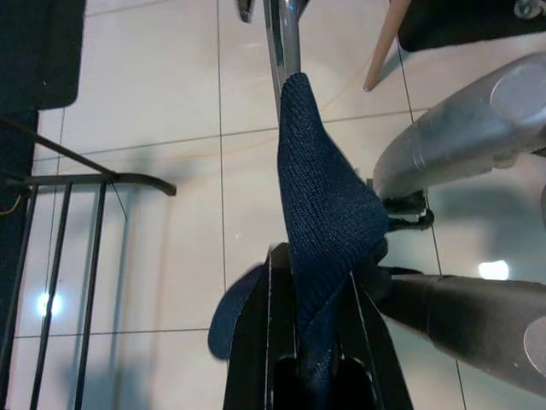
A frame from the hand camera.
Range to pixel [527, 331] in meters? Approximately 0.262 m.
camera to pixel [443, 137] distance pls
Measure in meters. Approximately 0.377 m.
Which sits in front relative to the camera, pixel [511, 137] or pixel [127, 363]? Pixel [511, 137].
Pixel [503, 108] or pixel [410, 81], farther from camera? Pixel [410, 81].
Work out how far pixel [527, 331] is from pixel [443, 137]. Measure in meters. Approximately 0.205 m.
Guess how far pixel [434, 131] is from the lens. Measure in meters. Approximately 0.388 m.
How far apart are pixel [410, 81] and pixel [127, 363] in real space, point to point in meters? Approximately 1.064 m.
